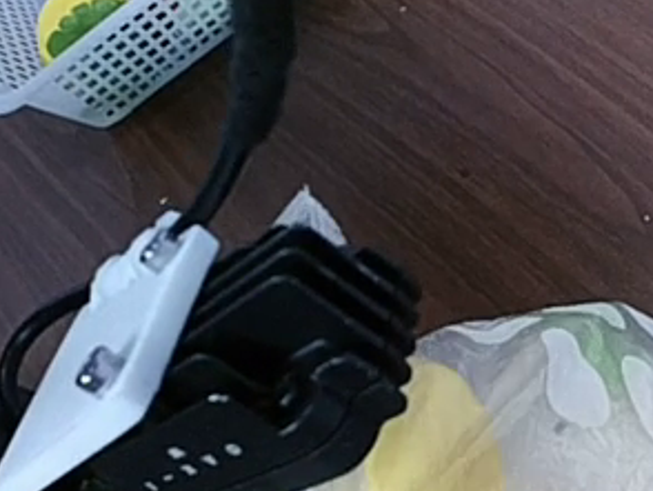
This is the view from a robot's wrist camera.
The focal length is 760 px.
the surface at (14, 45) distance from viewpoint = 515 millimeters.
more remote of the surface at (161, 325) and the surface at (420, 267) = The surface at (420, 267).
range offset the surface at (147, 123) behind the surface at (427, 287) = 114 millimeters.
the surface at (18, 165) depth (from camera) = 549 millimeters.
